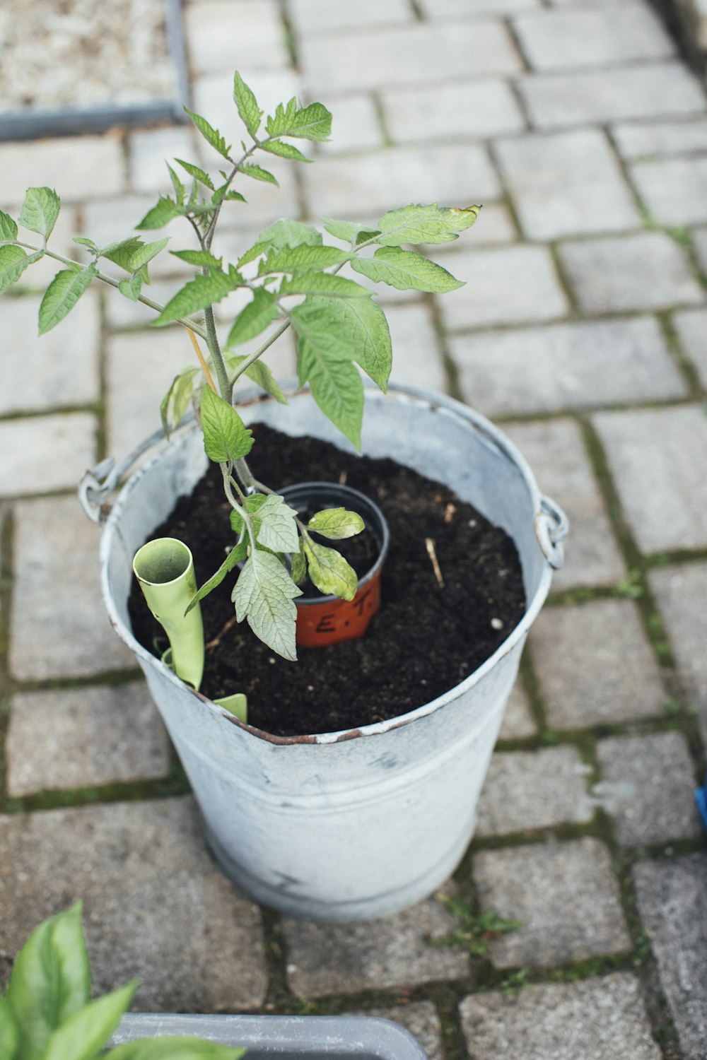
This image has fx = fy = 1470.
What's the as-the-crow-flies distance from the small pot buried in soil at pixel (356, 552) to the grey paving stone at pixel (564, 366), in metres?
0.52 meters.
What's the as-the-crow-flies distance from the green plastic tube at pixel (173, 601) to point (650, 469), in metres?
0.62 meters.
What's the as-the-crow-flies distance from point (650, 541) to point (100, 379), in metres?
0.55 meters.
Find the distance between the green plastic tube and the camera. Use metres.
0.86 meters.
